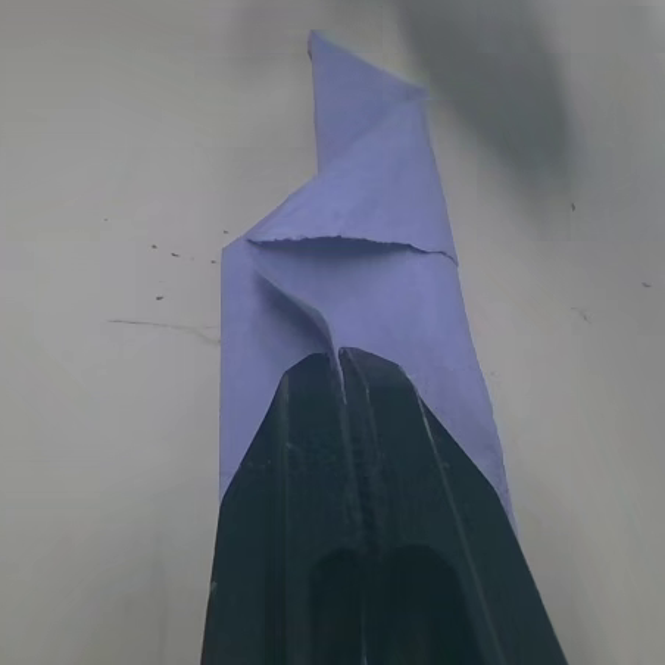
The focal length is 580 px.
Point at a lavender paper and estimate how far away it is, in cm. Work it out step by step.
Location: (375, 267)
Endpoints: (221, 278), (458, 280)
Size in pixels = √((458 - 221)² + (280 - 278)²) = 237 px
Real size ≈ 4.7 cm
Distance from the camera = focal length · real size / size in pixels = 580 · 4.7 / 237 = 11.5 cm
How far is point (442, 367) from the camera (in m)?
0.11
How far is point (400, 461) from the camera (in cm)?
6.7
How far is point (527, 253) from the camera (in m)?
0.13
